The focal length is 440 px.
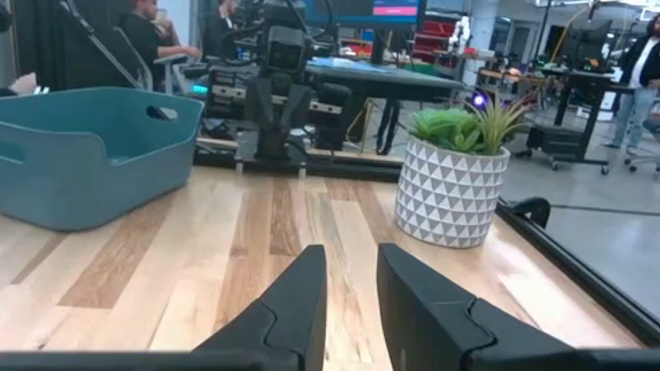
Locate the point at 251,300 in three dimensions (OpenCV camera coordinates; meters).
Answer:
(-0.074, 0.108, 0.405)

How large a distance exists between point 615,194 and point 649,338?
170.00 inches

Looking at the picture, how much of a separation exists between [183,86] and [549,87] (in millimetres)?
4752

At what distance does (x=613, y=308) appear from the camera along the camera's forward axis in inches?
18.56

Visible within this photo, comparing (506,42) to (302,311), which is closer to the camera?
(302,311)

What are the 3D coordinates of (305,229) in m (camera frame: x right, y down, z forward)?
(-0.033, 0.057, 0.566)

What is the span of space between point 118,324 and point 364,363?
0.662 feet

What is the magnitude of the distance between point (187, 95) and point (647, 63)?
4.557 meters

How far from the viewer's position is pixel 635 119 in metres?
4.726

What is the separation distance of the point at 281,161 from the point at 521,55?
5130mm

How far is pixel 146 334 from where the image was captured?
1.124 ft

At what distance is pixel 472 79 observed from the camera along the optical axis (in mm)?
5157

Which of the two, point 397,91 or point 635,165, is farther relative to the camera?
point 635,165

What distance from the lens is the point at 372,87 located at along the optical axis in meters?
1.222

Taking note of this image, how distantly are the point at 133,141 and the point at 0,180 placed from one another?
0.817ft

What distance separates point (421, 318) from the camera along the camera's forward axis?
73 millimetres

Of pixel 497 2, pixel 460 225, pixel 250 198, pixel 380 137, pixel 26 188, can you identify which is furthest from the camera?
pixel 497 2

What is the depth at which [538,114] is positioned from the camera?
5151mm

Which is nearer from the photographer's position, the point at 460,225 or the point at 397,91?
the point at 460,225

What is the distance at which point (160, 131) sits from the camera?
0.680 meters

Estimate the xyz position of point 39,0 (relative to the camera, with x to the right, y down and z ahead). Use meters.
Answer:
(-0.439, -0.280, 0.633)

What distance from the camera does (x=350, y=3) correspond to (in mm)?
1240

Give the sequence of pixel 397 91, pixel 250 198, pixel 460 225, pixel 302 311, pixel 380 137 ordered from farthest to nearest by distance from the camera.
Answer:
pixel 380 137 → pixel 397 91 → pixel 250 198 → pixel 460 225 → pixel 302 311
